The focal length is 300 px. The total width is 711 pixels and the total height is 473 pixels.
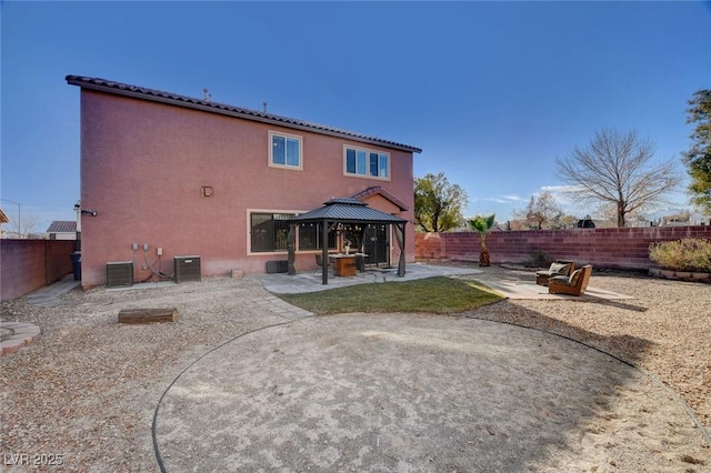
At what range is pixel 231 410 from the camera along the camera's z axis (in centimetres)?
309

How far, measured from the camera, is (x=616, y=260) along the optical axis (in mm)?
13148

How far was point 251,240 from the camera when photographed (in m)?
12.4

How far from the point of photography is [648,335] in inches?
211

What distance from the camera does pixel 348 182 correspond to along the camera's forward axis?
1485cm

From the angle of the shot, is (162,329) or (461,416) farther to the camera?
(162,329)

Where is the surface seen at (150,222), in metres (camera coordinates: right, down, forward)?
(-7.23, -0.49, 10.63)

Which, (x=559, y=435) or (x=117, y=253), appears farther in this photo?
(x=117, y=253)

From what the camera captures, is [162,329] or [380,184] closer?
[162,329]

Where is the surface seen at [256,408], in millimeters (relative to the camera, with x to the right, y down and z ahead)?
(-1032, 1781, 3129)

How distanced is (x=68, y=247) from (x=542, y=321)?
17.5 meters

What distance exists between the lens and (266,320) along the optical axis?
20.8ft

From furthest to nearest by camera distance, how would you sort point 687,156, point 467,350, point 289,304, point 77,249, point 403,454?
point 687,156 > point 77,249 > point 289,304 > point 467,350 > point 403,454

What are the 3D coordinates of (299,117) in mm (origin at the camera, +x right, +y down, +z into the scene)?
(-2960, -6302, 15914)

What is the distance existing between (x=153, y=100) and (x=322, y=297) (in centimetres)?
925

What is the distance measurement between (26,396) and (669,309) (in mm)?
11515

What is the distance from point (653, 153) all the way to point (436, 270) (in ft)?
57.1

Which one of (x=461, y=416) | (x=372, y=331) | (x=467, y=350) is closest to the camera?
(x=461, y=416)

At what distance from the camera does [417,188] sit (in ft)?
86.8

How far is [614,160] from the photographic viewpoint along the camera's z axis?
2016cm

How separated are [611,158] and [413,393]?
24.5 m

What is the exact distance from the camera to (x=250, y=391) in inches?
137

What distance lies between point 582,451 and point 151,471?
3.43 metres
